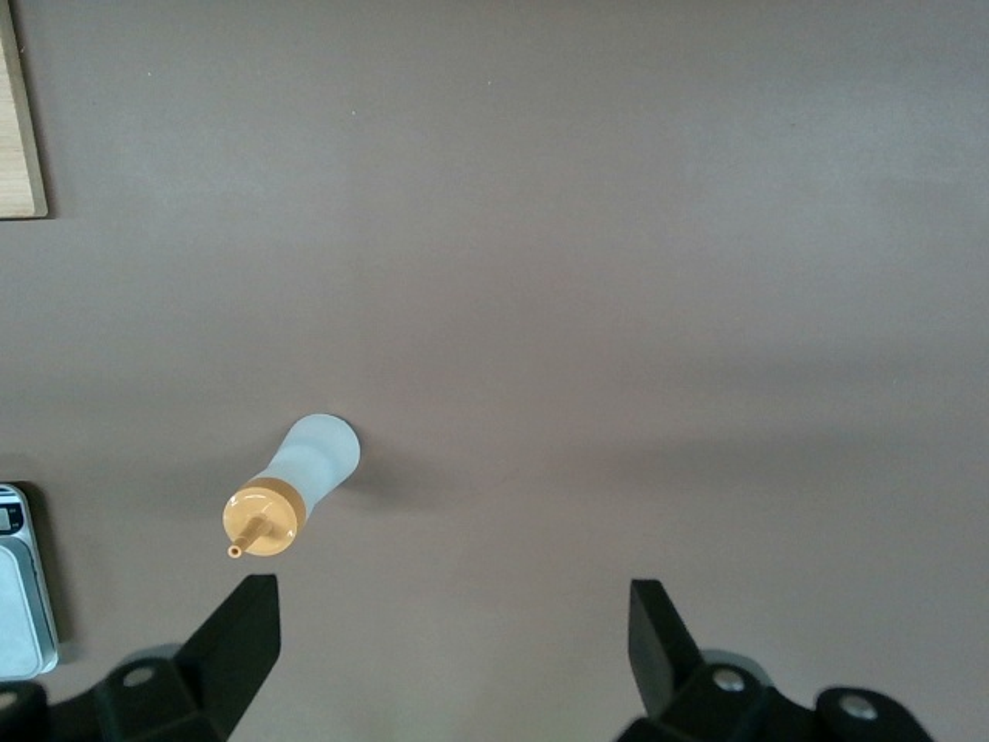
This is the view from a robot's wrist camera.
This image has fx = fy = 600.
how wide the sauce at pixel <295, 487> is? Answer in centimeters. Return JSON. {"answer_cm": 4.7}
